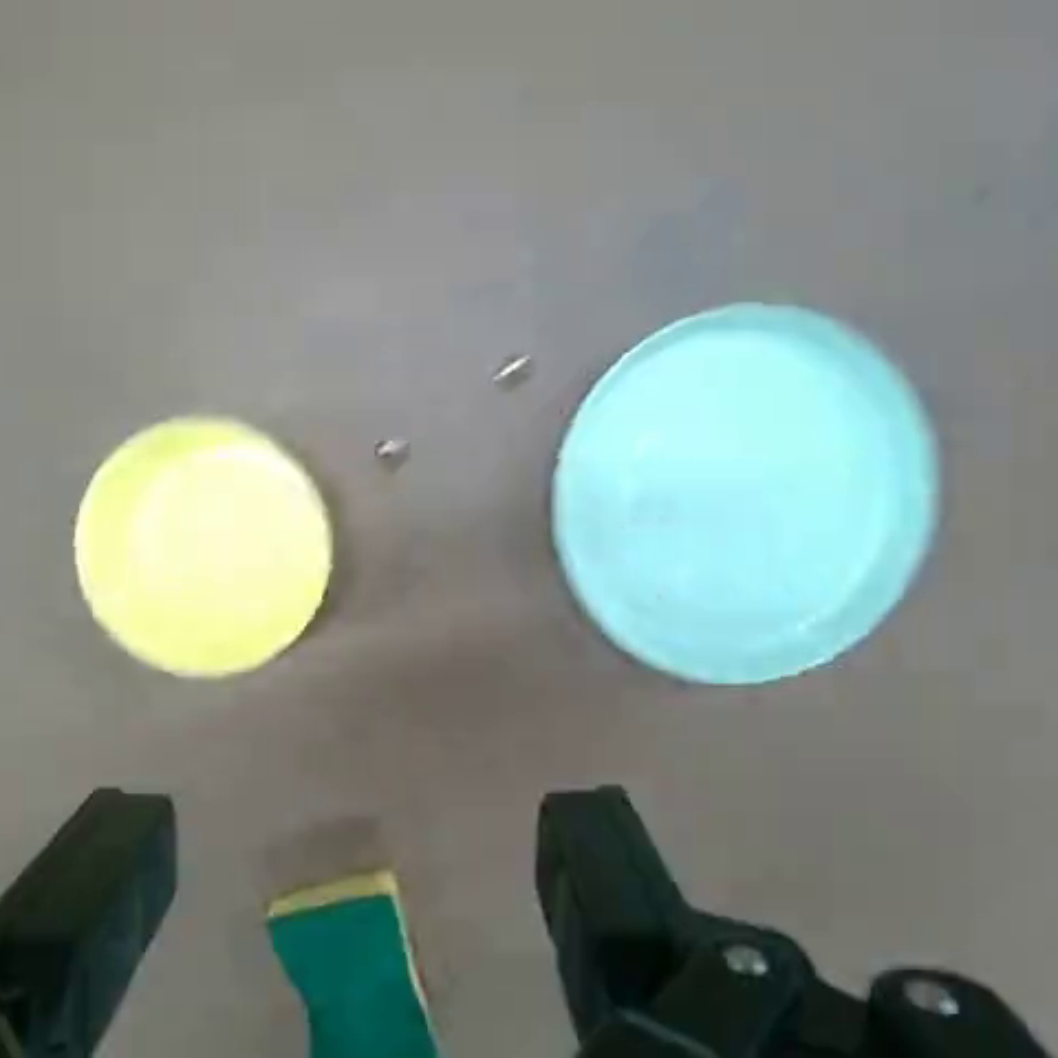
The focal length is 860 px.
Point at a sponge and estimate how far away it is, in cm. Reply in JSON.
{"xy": [355, 970], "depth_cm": 44.1}
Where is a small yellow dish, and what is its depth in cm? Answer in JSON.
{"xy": [201, 545], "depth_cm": 43.1}
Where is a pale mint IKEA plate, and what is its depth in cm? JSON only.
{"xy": [746, 490], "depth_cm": 42.8}
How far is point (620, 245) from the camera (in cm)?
41.6
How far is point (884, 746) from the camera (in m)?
0.447
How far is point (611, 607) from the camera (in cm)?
42.7
